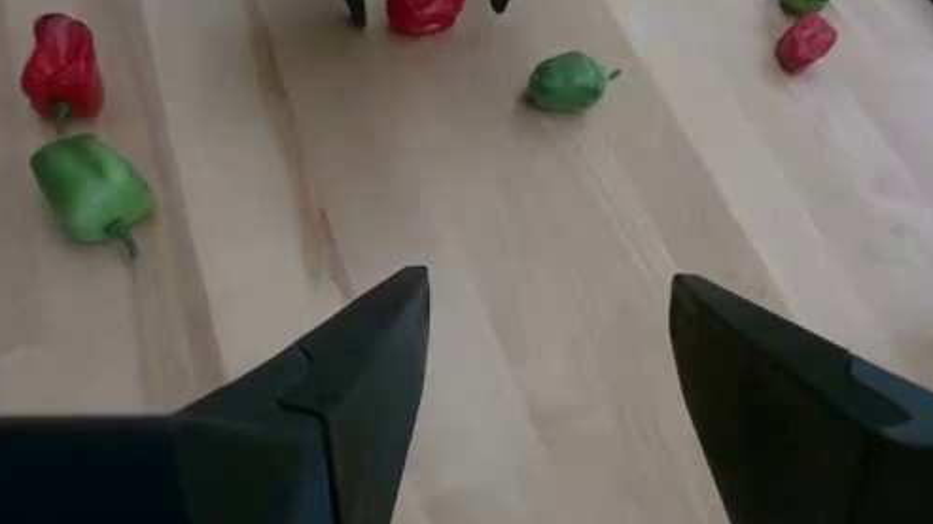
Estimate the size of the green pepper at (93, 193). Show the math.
Physical size ≈ 3.7 cm
Endpoints: (45, 146), (130, 230)
Size in pixels = √((130 − 45)² + (230 − 146)²) = 120 px
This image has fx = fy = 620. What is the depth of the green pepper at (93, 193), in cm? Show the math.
Depth = focal length × physical size / size in pixels = 620 × 3.7 / 120 = 19.1 cm
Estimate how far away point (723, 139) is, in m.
0.329
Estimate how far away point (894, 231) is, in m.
0.335
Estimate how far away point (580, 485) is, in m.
0.219
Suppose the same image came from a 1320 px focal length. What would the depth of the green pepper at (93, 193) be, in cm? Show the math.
Depth = focal length × physical size / size in pixels = 1320 × 3.7 / 120 = 40.7 cm
